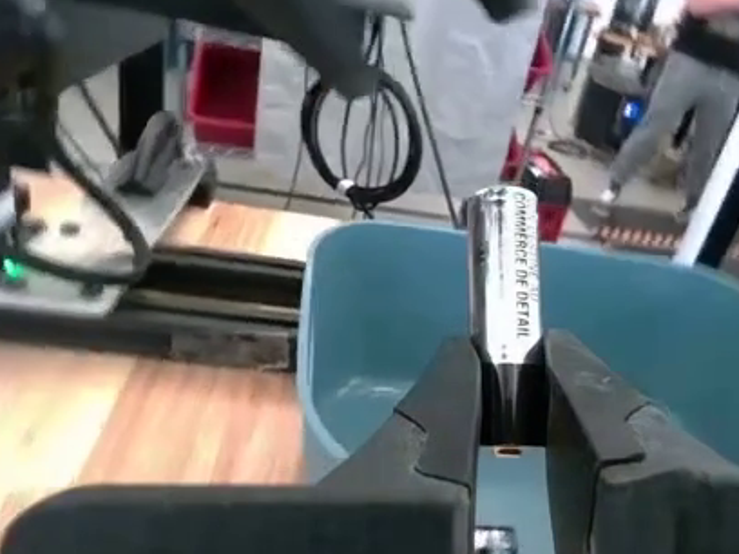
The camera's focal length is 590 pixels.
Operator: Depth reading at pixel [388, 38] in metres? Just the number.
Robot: 1.74
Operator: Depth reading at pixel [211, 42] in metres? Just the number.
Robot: 1.81
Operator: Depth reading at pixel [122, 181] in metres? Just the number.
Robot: 0.36
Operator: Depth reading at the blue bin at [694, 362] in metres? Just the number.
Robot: 0.27
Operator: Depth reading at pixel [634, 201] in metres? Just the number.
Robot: 3.40
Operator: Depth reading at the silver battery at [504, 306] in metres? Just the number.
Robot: 0.10
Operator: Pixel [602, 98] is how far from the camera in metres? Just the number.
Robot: 4.19
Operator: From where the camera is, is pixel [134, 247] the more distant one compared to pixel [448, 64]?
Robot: no
